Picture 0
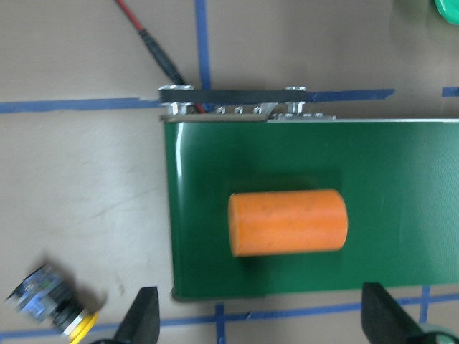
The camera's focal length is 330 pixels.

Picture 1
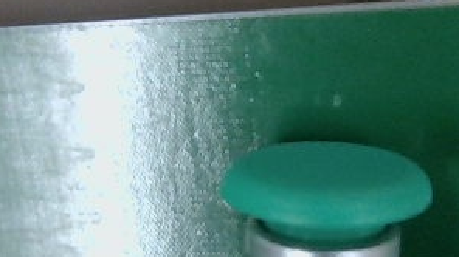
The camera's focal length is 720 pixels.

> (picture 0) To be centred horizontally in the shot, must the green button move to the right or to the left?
Left.
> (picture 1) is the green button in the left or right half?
Right.
